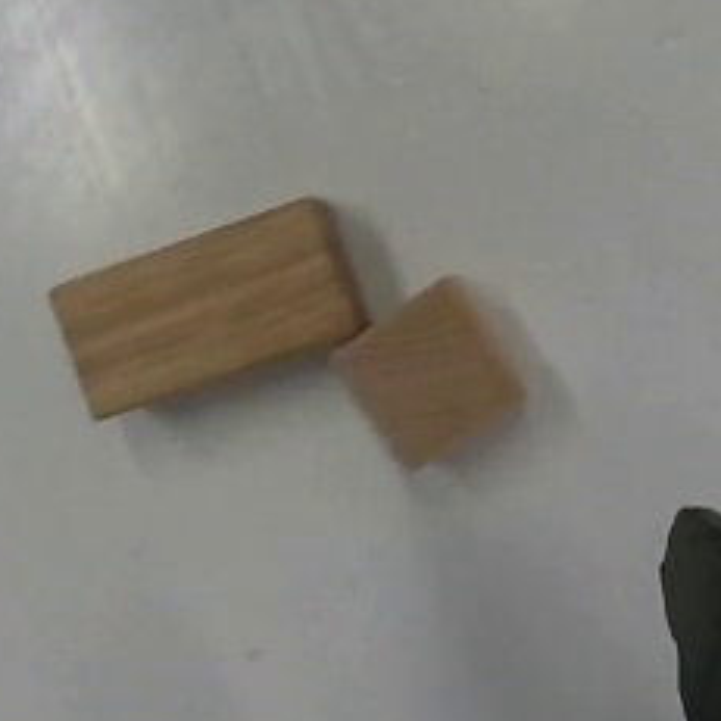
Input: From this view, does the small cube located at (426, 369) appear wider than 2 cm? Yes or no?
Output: Yes
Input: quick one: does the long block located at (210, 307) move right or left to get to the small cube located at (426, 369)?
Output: Right
